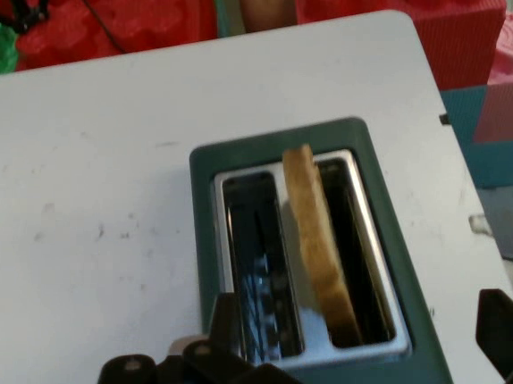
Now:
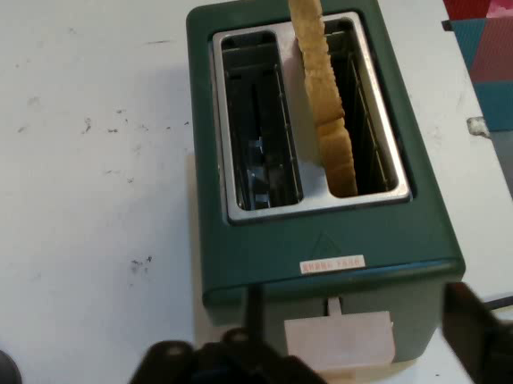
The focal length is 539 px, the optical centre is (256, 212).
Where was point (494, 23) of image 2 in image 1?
[495, 89]
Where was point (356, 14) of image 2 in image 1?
[348, 152]
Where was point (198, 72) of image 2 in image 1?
[202, 213]
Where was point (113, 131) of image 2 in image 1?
[125, 236]
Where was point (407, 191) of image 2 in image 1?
[406, 343]
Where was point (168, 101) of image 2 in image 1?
[177, 204]
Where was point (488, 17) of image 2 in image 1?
[489, 84]
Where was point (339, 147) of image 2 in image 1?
[337, 300]
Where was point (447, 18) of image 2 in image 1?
[444, 111]
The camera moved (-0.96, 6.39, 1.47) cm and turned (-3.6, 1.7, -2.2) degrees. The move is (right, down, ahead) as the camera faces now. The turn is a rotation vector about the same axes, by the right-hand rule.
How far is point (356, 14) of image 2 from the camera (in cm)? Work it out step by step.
In image 1: (348, 152)
Lens distortion: small
With the camera's turn undone = (348, 152) rotated by (3.6, -1.7, 2.2) degrees = (335, 121)
Shift in y = 121 - 14 = 107 px
Pixels from centre = 121 - 212 = -91 px
Depth = (focal length × move down - pixels from centre × move ahead) / shift = (539 × 6.39 - (-91) × 1.47) / 107 = (3444.21 - (-133.77)) / 107 = 3577.98 / 107 = 33.4 cm
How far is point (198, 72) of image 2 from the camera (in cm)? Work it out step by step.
In image 1: (202, 213)
Lens distortion: small
With the camera's turn undone = (202, 213) rotated by (3.6, -1.7, 2.2) degrees = (186, 177)
Shift in y = 177 - 72 = 105 px
Pixels from centre = 177 - 212 = -35 px
Depth = (focal length × move down - pixels from centre × move ahead) / shift = (539 × 6.39 - (-35) × 1.47) / 105 = (3444.21 - (-51.45)) / 105 = 3495.66 / 105 = 33.3 cm
